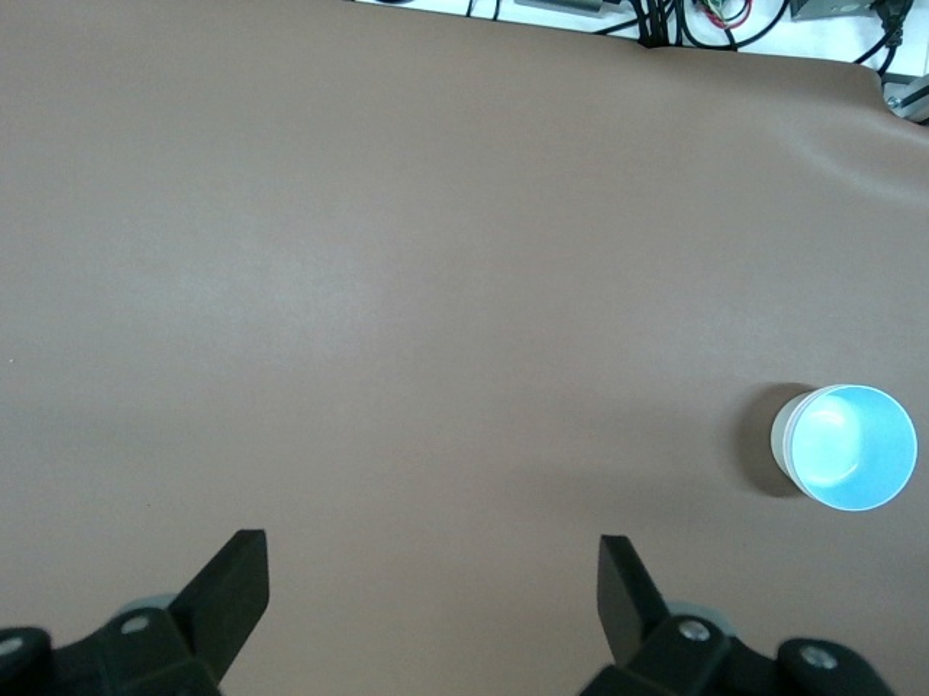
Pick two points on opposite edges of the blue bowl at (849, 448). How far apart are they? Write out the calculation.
Real size ~ 12.2 cm
Edge pixels: (844, 384), (844, 509)
Size in pixels = 509 - 384 = 125 px
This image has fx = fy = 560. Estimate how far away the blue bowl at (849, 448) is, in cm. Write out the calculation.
Distance from the camera = focal length * real size / size in pixels = 560 * 12.2 / 125 = 54.7 cm
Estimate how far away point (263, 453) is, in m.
0.578
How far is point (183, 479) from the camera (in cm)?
57.8
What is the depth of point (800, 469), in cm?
57.2
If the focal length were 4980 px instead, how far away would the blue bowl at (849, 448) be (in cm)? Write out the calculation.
Distance from the camera = focal length * real size / size in pixels = 4980 * 12.2 / 125 = 486.0 cm
